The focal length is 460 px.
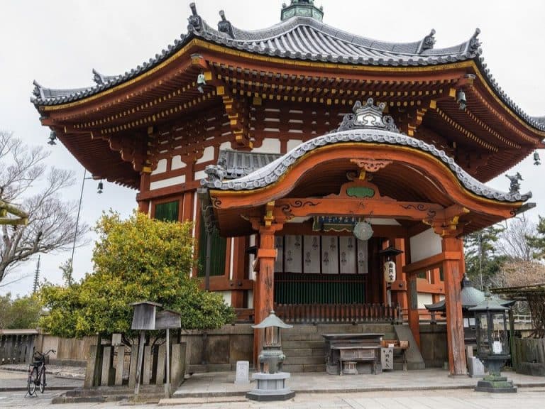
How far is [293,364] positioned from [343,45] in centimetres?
1070

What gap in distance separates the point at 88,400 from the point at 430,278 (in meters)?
11.2

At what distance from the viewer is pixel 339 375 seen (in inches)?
357

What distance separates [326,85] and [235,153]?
9.01 ft

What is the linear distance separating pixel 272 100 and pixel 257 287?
5.09 metres

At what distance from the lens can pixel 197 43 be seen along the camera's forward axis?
32.8 ft

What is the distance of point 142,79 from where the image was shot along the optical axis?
37.3 ft

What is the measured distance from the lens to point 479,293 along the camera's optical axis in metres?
9.23

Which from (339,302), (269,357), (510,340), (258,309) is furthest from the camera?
(339,302)

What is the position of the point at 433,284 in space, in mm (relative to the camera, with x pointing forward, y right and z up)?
(15029, 5378, -2671)

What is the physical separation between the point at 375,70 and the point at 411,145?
2989 mm

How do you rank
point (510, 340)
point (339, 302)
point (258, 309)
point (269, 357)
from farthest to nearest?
1. point (339, 302)
2. point (510, 340)
3. point (258, 309)
4. point (269, 357)

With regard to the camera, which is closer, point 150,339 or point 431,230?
point 150,339

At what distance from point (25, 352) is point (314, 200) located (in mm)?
14820

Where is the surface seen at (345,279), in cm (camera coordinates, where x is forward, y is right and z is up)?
(1252, 200, -206)

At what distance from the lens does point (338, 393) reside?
24.3 ft

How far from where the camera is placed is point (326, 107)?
12246mm

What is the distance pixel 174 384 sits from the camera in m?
7.86

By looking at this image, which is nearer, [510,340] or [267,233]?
[267,233]

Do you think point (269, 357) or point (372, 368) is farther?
point (372, 368)

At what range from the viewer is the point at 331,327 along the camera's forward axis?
1059cm

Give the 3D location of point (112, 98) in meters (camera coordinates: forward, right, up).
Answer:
(12.11, -4.08, 2.72)

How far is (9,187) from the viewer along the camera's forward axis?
21.1 metres
